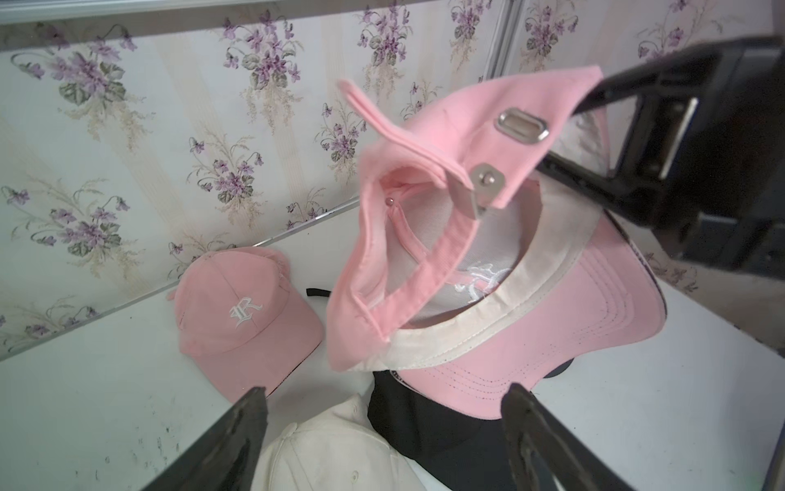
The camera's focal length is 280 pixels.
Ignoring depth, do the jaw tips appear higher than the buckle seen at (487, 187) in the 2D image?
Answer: No.
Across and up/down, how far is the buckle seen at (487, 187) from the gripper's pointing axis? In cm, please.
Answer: Move the gripper 4.3 centimetres right and 5.4 centimetres up.
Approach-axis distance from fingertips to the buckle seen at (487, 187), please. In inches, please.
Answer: Around 2.1 inches to go.
